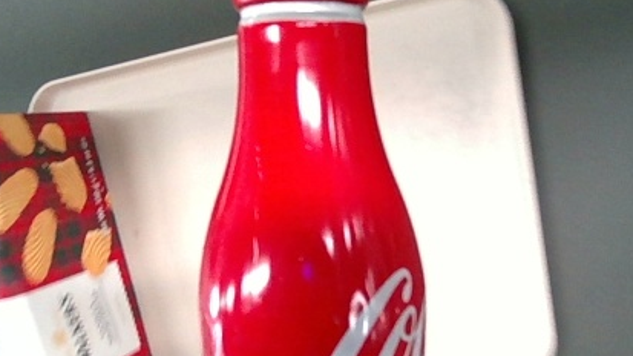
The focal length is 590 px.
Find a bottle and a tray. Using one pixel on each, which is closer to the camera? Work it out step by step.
Bottle: pixel (311, 275), depth ≈ 11.1 cm
Tray: pixel (442, 40), depth ≈ 37.5 cm
Compare the depths: 11.1 < 37.5
Answer: bottle
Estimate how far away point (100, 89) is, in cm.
44.6
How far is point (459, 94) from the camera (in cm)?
37.7
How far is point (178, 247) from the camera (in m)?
0.44
